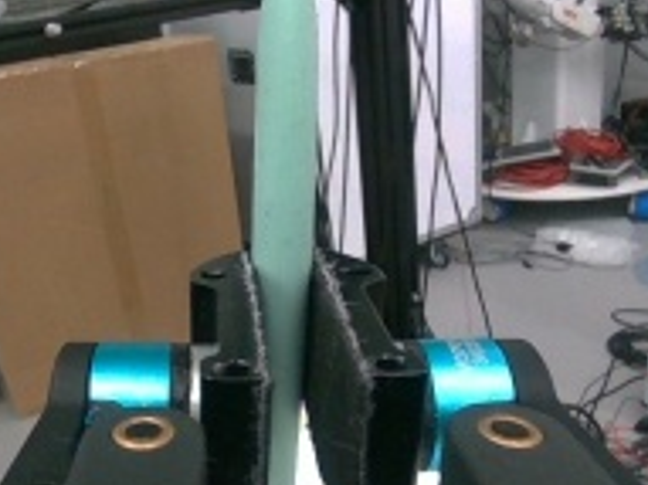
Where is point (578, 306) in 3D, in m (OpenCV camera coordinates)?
(0.733, 0.195, 2.302)

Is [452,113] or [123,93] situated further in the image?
[452,113]

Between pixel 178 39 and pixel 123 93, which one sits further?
pixel 178 39

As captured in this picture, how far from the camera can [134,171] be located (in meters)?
1.862

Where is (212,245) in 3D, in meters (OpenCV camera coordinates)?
(-0.316, 0.010, 2.044)

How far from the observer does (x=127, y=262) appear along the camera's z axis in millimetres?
1900

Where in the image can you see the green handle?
(283, 137)

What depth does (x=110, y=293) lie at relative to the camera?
1892 mm

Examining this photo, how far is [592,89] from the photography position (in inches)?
123.14

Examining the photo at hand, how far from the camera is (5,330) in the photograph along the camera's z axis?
1.781 meters

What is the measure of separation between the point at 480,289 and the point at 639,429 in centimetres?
79.4

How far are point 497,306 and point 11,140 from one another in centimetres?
148.9

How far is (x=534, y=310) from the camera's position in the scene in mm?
2295

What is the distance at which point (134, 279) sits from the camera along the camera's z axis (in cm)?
192.3

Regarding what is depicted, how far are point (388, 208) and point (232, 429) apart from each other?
1.413 m

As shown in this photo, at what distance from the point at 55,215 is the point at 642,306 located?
166.0 centimetres

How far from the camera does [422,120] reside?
2362mm

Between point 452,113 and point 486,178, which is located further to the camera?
point 486,178
